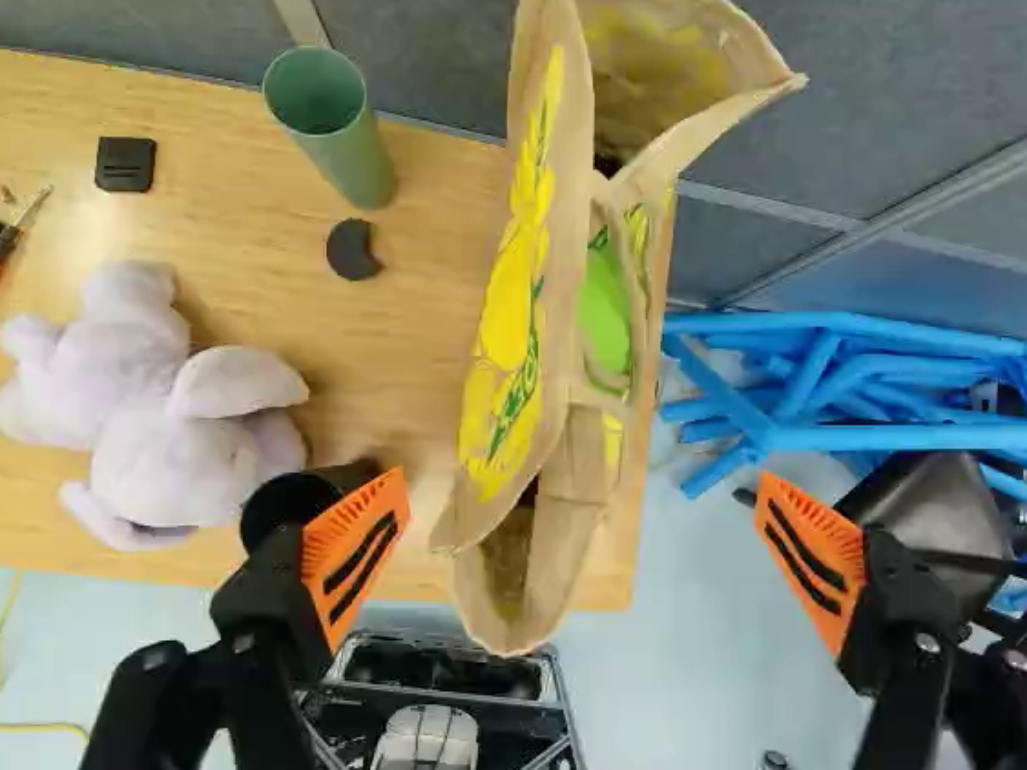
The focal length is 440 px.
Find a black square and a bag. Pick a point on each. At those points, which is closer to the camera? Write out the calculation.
Black square: at (123, 156), depth: about 49.7 cm
Bag: at (639, 64), depth: about 37.6 cm
Comparison: 37.6 < 49.7
Closer: bag
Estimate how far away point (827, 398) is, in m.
1.17
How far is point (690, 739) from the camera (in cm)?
128.3
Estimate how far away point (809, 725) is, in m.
1.36
